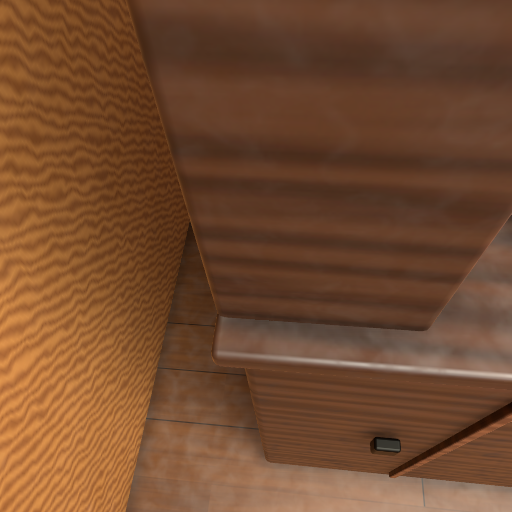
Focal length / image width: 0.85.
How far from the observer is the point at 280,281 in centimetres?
34.7

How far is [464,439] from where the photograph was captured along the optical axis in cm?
61.4

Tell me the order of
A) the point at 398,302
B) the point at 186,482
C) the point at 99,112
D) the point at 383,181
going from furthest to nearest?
the point at 186,482 > the point at 99,112 > the point at 398,302 > the point at 383,181

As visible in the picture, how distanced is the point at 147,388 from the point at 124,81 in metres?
0.774

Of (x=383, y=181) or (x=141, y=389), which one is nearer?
(x=383, y=181)

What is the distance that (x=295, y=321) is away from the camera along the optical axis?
1.343ft

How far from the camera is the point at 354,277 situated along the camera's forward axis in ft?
1.084

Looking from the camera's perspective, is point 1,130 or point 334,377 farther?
point 1,130

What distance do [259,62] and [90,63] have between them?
71.3cm

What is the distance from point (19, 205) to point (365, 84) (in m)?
0.559

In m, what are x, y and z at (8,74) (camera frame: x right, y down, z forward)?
(-0.320, -0.234, 0.570)

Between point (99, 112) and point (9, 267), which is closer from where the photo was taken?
point (9, 267)

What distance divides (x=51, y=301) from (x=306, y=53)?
643mm

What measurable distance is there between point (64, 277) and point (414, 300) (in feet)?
1.930

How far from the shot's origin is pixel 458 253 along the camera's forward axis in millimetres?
291

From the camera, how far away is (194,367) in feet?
4.155

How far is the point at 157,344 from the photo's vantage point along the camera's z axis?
1.261 meters

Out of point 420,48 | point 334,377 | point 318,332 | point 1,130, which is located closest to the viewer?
point 420,48

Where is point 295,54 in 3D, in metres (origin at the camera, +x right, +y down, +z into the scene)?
(0.016, -0.083, 0.182)

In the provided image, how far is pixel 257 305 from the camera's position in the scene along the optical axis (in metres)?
0.388

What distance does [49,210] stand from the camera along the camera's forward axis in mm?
680

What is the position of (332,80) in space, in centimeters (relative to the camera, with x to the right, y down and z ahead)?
(3.3, -7.6, 19.0)

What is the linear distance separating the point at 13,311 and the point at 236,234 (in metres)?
0.455
